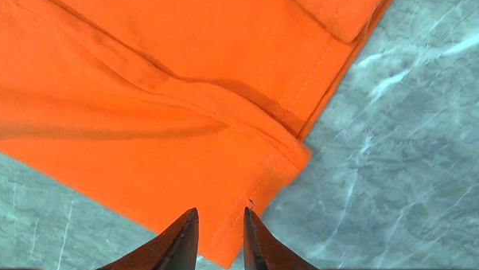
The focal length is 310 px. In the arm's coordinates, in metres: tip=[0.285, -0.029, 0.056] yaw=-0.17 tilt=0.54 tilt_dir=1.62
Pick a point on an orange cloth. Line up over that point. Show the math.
Orange cloth: at (166, 102)
Spot straight below the gripper: (232, 184)
Gap right in the picture ≈ -0.033 m
Gap up in the picture ≈ 0.049 m
Picture right, in the arm's axes = (cos(yaw), sin(yaw)) = (cos(-0.17), sin(-0.17)) = (0.986, -0.169)
Picture up, in the arm's axes = (-sin(yaw), cos(yaw)) = (0.169, 0.986)
Move = gap right × picture right + gap up × picture up = -0.033 × (0.986, -0.169) + 0.049 × (0.169, 0.986) = (-0.024, 0.054) m
Goal = tip + move = (0.285, -0.029) + (-0.024, 0.054) = (0.261, 0.025) m
Length of the move = √((-0.024)² + 0.054²) = 0.059 m
Lined up already (within 0.02 m)? 0.059 ≥ 0.02, so no
